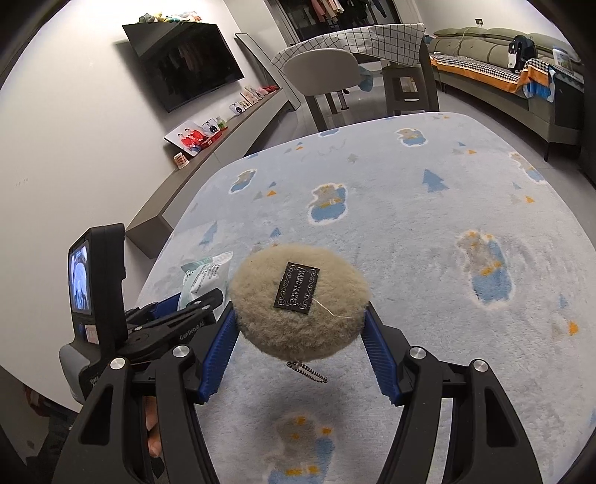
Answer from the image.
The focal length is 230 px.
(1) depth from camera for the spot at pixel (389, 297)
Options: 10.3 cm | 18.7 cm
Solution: 18.7 cm
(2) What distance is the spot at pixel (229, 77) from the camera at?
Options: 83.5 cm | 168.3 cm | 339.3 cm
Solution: 168.3 cm
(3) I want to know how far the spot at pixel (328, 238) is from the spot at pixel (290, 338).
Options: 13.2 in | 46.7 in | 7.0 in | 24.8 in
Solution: 7.0 in
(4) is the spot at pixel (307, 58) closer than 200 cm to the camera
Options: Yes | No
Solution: Yes
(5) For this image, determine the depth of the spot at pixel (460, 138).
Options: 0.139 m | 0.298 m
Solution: 0.298 m
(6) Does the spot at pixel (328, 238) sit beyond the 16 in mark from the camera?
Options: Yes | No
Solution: No
